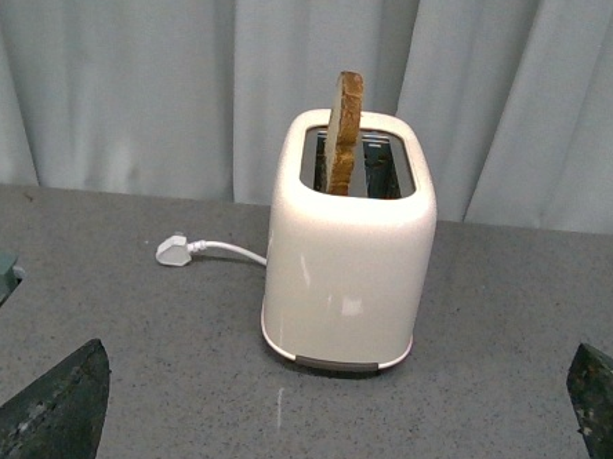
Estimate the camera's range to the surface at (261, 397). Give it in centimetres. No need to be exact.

Estimated at 45 centimetres.

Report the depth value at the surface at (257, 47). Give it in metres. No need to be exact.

Looks like 0.64 metres.

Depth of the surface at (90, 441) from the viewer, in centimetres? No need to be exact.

It's roughly 9 centimetres from the lens.

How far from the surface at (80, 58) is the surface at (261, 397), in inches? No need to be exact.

Looks like 19 inches.

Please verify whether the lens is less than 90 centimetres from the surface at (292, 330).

Yes

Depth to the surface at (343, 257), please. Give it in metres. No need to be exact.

0.41 metres, roughly.

